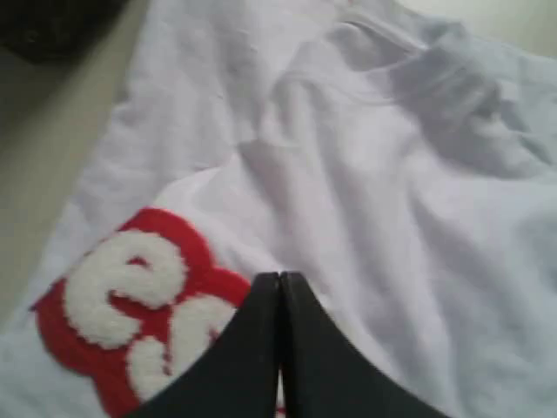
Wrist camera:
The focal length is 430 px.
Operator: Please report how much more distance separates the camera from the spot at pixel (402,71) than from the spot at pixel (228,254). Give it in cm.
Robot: 5.2
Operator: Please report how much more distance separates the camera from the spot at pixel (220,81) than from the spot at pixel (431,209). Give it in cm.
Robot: 4.0
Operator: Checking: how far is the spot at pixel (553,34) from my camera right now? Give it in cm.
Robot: 27.5
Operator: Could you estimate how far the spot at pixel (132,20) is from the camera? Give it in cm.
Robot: 27.2
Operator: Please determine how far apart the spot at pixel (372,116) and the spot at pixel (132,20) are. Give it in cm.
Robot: 16.1
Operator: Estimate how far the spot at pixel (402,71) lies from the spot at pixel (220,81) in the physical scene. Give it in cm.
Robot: 10.8
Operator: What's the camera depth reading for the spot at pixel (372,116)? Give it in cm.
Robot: 24.3
